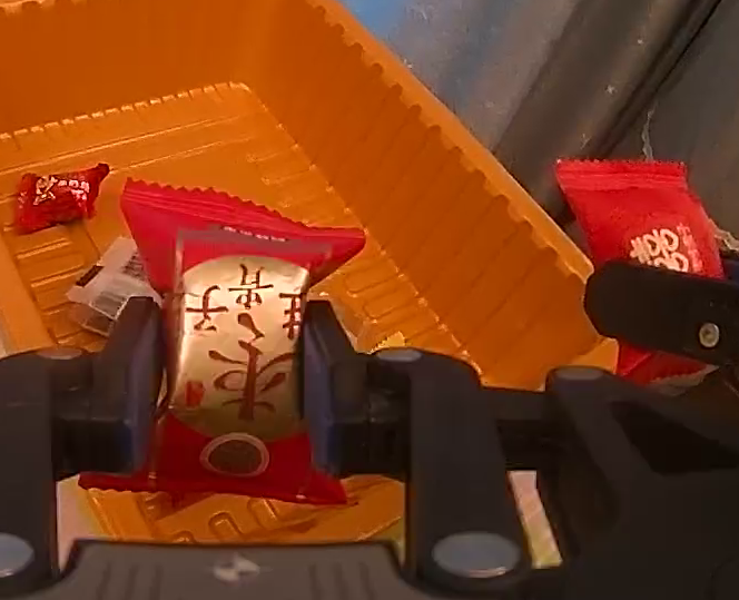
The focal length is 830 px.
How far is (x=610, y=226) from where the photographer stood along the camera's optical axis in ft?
0.68

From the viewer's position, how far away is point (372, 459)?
4.23 inches

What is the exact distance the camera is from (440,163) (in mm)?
364

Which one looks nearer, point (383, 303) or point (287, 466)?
point (287, 466)

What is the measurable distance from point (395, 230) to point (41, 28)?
18.8cm

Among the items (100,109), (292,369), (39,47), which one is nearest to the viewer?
(292,369)

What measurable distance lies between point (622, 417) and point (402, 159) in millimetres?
291

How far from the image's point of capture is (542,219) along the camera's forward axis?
0.34 metres

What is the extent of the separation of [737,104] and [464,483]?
1.16 meters

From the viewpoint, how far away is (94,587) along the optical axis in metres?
0.06

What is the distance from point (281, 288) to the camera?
0.15 m

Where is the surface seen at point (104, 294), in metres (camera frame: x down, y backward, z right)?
(0.000, -0.303, -0.099)

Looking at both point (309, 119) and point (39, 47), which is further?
point (309, 119)

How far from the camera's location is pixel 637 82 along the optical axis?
130.6 centimetres

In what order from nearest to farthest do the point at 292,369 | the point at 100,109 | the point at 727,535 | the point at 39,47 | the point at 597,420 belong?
the point at 727,535, the point at 597,420, the point at 292,369, the point at 39,47, the point at 100,109

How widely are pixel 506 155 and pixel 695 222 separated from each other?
1365mm

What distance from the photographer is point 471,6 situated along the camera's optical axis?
113.0cm

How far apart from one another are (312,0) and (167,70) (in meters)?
0.08

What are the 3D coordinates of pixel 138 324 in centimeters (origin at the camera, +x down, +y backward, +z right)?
(0.4, -13.0, -3.7)

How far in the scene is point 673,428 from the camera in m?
0.09

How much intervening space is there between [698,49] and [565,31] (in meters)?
0.23

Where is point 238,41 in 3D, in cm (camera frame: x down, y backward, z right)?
(-13.4, -41.5, -6.7)

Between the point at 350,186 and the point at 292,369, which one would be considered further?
the point at 350,186
